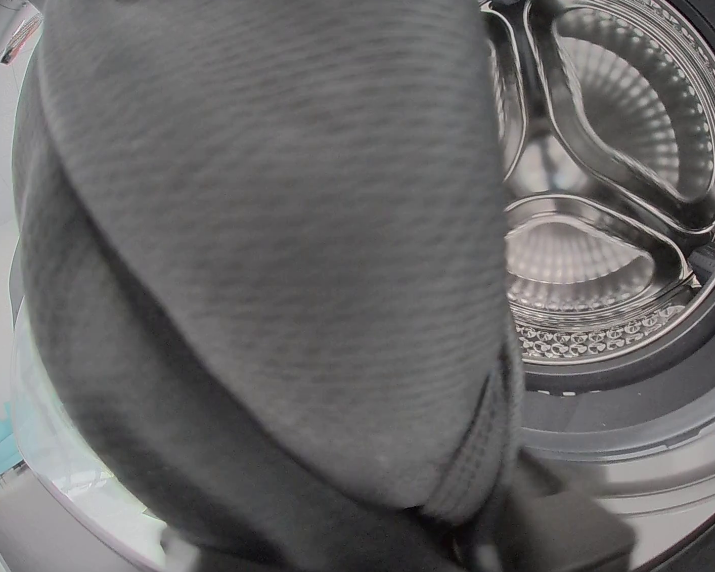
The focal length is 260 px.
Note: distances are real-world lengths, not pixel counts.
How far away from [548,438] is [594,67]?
1.368ft

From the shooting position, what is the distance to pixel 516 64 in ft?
0.785

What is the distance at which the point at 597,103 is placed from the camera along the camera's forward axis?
0.636ft

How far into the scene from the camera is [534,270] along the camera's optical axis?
0.355 metres

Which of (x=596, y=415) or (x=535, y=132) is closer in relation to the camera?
(x=596, y=415)

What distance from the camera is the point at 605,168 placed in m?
0.216

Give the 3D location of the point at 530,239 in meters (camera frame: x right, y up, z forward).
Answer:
(0.257, 0.068, 0.337)

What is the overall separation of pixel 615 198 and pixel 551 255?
0.411 feet

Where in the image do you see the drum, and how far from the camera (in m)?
(601, 186), 0.227 m

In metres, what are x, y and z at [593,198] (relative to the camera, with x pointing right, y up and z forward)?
(0.296, 0.110, 0.241)

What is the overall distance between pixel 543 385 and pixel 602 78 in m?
0.374

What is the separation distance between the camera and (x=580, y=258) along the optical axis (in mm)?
293

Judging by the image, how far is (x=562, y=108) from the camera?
0.724ft

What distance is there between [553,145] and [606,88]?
110 millimetres

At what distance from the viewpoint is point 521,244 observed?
351 millimetres

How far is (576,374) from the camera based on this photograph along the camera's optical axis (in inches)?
5.92

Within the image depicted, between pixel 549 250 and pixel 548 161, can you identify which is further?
pixel 549 250

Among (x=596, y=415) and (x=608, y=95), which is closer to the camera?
(x=596, y=415)
